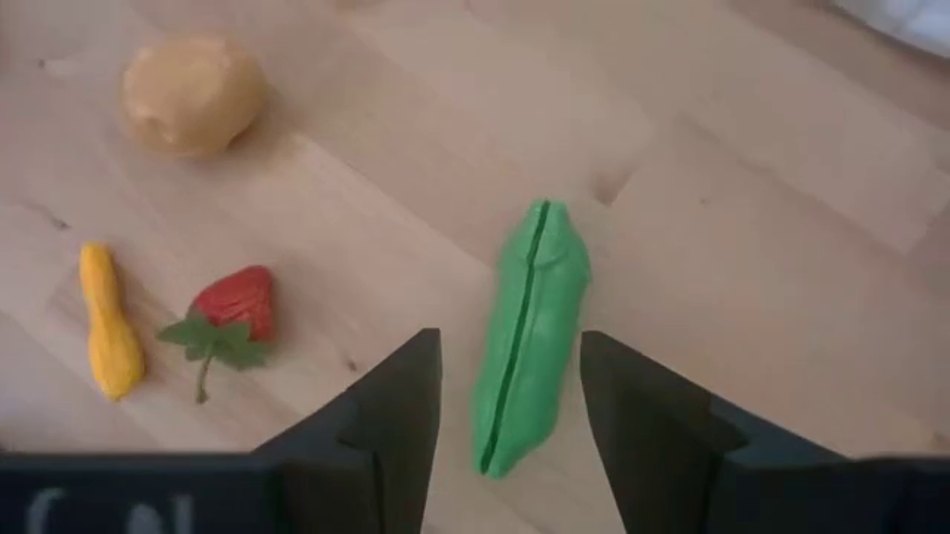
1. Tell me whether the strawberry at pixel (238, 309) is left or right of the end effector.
left
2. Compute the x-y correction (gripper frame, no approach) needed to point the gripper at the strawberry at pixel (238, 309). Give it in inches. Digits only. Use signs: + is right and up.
-4.0, -1.0
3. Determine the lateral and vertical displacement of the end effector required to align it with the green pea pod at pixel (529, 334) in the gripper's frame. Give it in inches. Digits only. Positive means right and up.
0.3, -1.0
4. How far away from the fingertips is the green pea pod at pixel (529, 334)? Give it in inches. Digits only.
2.3
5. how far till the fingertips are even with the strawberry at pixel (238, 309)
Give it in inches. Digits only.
2.8
